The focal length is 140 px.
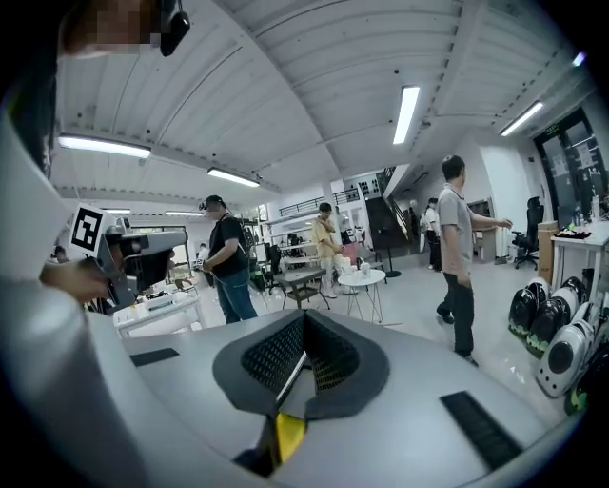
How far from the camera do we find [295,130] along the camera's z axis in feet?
6.973

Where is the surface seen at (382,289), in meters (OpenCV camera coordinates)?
(1.472, 0.911, 2.496)

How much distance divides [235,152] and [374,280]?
310.2 cm

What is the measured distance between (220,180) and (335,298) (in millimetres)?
3970

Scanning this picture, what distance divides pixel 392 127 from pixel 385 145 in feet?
2.257

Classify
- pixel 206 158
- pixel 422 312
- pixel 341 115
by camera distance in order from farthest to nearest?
pixel 206 158
pixel 341 115
pixel 422 312

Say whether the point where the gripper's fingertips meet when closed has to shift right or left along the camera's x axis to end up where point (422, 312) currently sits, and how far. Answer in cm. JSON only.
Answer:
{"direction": "right", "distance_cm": 155.4}

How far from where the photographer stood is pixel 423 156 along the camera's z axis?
2962mm

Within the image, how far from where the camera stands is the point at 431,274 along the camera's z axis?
246.4 centimetres

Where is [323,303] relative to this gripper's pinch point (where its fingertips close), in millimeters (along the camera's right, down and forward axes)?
(341, 1066, 2373)

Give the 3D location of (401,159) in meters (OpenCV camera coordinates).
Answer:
(2.566, -2.166, 3.150)

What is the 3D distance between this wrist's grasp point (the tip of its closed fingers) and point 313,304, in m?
2.651

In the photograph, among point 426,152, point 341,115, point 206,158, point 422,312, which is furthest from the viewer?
point 426,152

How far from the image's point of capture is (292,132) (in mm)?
2168

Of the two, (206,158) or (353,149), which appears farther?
(353,149)

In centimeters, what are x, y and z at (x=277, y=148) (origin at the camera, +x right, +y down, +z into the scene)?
(-53.4, -183.7, 256.6)

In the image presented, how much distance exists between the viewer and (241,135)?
2.006m

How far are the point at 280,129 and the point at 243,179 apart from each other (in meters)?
1.330

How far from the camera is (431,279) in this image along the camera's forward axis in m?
2.237

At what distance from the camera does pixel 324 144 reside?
2347 millimetres

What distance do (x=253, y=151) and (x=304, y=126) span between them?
3.617 ft

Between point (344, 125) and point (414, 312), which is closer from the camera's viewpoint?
point (414, 312)

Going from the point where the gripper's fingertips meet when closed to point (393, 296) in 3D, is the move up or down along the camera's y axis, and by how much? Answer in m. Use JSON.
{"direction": "down", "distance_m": 0.871}

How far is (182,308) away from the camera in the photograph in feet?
3.340

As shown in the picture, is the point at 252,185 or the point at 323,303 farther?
the point at 252,185

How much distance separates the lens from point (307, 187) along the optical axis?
439.0 centimetres

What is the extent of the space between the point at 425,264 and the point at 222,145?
5.227 meters
